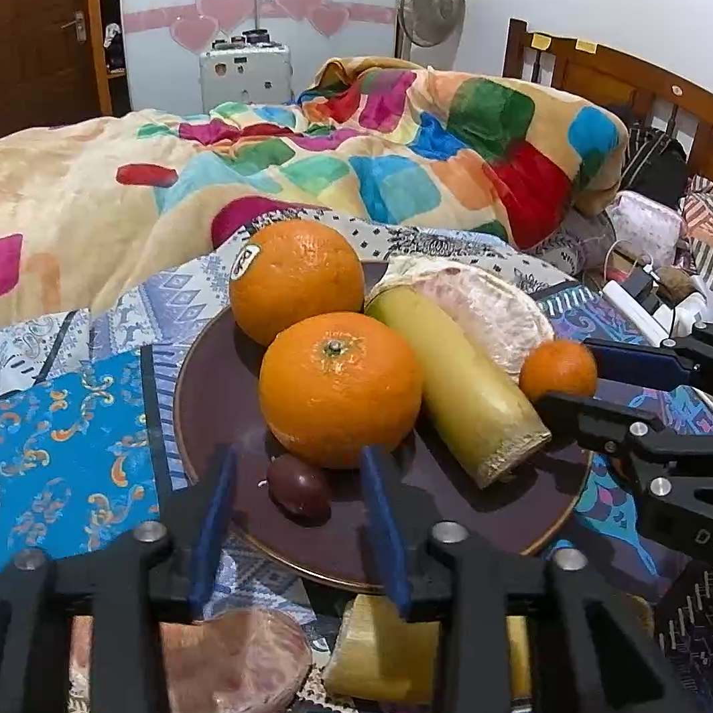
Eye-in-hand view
(1) Nudge the yellow-green fruit seen at column 472, row 403 a little leftward in the picture: are the small dark red round fruit seen at column 301, row 490 and the yellow-green fruit seen at column 472, row 403 then further apart or closer together?
Solution: closer together
(2) If this photo were mirrored left to right, would the yellow-green fruit seen at column 472, row 403 end up on the left half?
Solution: yes
(3) Going by the picture, should the brown plate seen at column 216, row 403 be shifted right or left to make it more off-centre?
Solution: left
